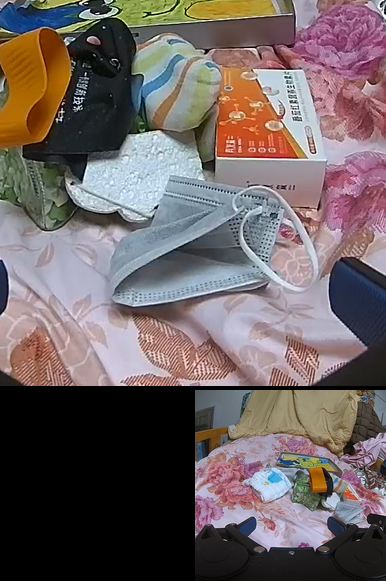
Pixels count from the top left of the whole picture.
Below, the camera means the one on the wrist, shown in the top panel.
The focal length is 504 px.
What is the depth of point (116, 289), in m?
0.253
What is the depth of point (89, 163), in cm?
32.7
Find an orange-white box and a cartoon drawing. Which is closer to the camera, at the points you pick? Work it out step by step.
Orange-white box: pixel (264, 137), depth ≈ 34.4 cm
Cartoon drawing: pixel (163, 2), depth ≈ 67.0 cm
Depths: 34.4 < 67.0
Answer: orange-white box
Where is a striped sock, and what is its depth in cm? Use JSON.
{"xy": [176, 85], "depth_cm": 35.3}
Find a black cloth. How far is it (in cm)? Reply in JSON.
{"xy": [95, 103], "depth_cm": 33.3}
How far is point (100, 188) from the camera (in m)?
0.324
